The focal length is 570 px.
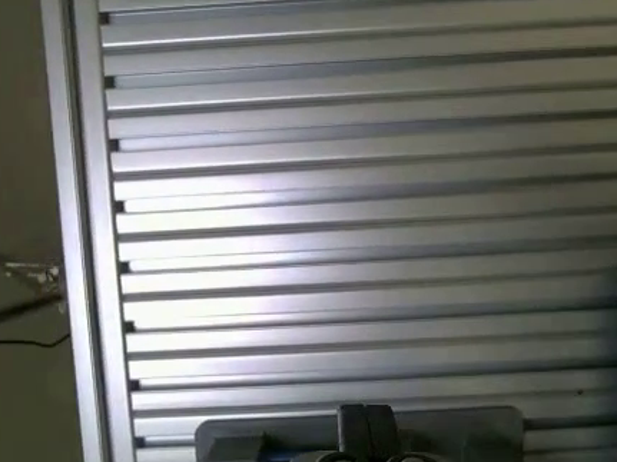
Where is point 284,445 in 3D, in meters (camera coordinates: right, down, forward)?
(-0.016, 0.142, 0.365)

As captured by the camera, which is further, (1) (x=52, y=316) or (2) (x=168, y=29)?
(1) (x=52, y=316)

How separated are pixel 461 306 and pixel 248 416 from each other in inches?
6.29

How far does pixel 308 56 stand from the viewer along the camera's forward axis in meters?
0.365

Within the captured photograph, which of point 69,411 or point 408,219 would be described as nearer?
point 408,219

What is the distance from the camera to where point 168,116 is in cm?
37.0

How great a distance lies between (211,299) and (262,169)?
9.2cm

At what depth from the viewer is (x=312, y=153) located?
366 millimetres

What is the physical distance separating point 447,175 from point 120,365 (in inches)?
9.82

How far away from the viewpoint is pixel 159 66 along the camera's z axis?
1.214ft

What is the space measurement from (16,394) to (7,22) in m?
0.815

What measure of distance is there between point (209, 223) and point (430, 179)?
146 mm

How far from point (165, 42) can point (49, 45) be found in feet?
0.246

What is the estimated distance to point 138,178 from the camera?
0.372m

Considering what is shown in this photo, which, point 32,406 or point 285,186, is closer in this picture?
point 285,186

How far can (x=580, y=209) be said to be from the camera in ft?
1.182

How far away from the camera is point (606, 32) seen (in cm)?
35.6

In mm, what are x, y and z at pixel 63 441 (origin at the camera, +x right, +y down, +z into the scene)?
(-551, 474, 1246)

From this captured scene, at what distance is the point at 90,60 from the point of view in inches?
14.63

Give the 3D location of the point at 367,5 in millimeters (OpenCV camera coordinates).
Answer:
(37, -143, 362)

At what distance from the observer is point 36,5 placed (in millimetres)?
1234
